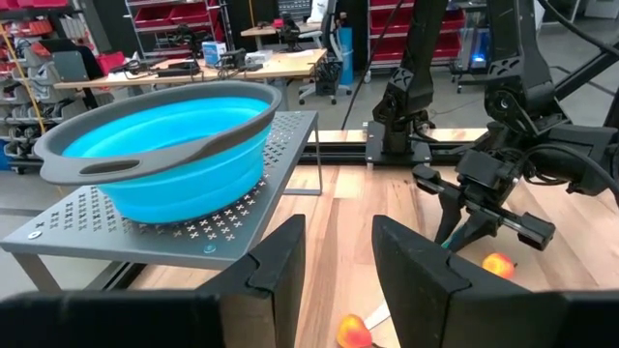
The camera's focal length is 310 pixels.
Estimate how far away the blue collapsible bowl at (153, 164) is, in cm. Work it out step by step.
Physical size ≈ 14.2 cm
Edge pixels: (57, 184), (268, 131)
Size in pixels = √((268 - 57)² + (184 - 131)²) = 218 px
Depth = focal length × physical size / size in pixels = 310 × 14.2 / 218 = 20.2 cm
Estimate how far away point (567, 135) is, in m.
0.336
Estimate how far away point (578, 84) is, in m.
0.496
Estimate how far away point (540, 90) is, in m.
0.370
